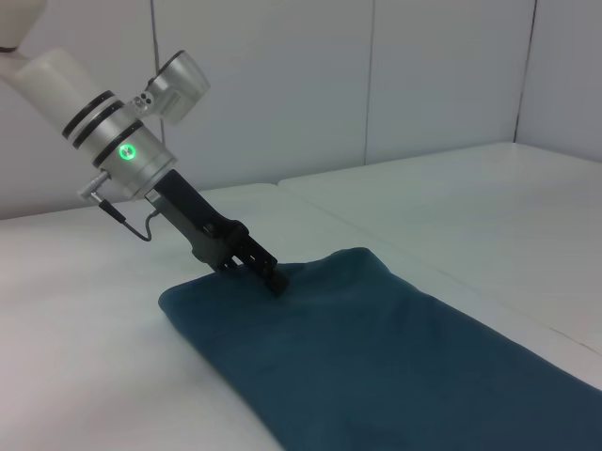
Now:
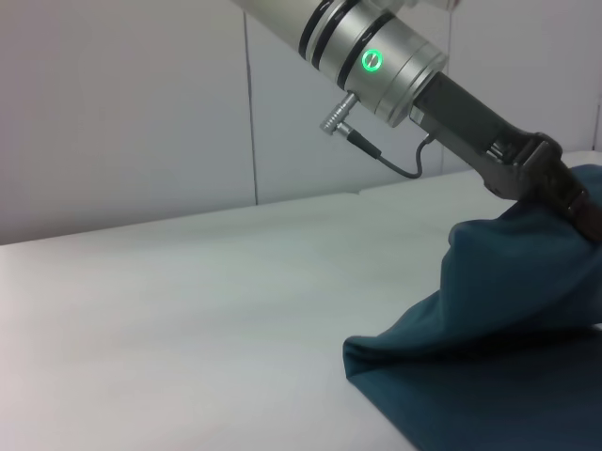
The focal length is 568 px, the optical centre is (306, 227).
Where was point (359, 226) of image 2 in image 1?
[274, 222]
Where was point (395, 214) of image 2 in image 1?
[313, 208]
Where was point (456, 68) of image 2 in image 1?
[380, 55]
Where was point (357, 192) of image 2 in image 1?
[278, 182]
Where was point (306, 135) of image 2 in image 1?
[221, 122]
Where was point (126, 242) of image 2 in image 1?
[12, 238]
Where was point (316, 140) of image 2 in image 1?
[233, 127]
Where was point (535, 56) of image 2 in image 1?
[459, 46]
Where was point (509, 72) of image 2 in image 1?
[433, 62]
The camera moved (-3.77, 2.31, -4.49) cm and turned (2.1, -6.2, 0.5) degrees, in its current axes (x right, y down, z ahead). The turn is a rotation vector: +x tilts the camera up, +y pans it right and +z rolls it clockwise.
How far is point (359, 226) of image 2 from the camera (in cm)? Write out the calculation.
In image 1: (274, 222)
Lens distortion: small
Corrected for the turn = (274, 222) rotated by (-2.1, 6.2, -0.5) degrees = (336, 243)
Shift in x = 336 - 359 = -23 px
Pixels from centre = 336 - 306 = 30 px
Depth = (focal length · move right - pixels from centre · move ahead) / shift = (568 · (-3.77) - 30 · (-4.49)) / (-23) = (-2141.36 - (-134.7)) / (-23) = -2006.66 / (-23) = 87.2 cm
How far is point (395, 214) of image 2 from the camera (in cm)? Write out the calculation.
In image 1: (313, 208)
Lens distortion: small
Corrected for the turn = (313, 208) rotated by (-2.1, 6.2, -0.5) degrees = (375, 228)
Shift in x = 375 - 395 = -20 px
Pixels from centre = 375 - 306 = 69 px
Depth = (focal length · move right - pixels from centre · move ahead) / shift = (568 · (-3.77) - 69 · (-4.49)) / (-20) = (-2141.36 - (-309.81)) / (-20) = -1831.55 / (-20) = 91.6 cm
